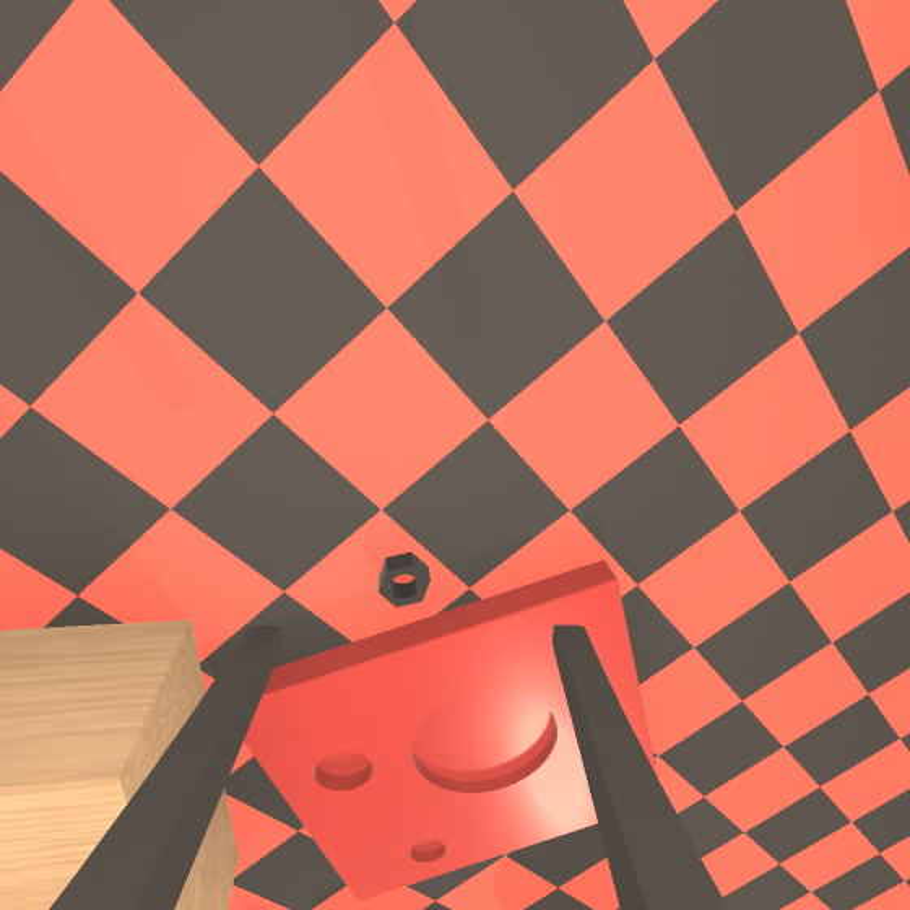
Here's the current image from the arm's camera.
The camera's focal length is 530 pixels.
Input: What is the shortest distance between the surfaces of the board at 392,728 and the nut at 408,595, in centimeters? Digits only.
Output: 1.2
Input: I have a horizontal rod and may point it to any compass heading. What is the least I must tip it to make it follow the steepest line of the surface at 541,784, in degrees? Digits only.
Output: 0
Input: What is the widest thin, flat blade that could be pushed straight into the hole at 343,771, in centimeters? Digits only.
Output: 1.8
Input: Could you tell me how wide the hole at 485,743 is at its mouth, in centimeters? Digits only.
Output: 4.8
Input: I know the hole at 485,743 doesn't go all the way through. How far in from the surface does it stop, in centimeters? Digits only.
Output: 0.4
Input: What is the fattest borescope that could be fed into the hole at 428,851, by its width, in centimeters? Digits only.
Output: 1.3
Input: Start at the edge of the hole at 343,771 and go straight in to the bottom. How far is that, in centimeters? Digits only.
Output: 0.5
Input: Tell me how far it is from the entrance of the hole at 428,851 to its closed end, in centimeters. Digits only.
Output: 0.3
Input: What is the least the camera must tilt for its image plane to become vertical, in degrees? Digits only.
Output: 65
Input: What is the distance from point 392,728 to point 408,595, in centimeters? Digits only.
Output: 4.8
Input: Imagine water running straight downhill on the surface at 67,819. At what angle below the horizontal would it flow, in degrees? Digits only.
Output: 0
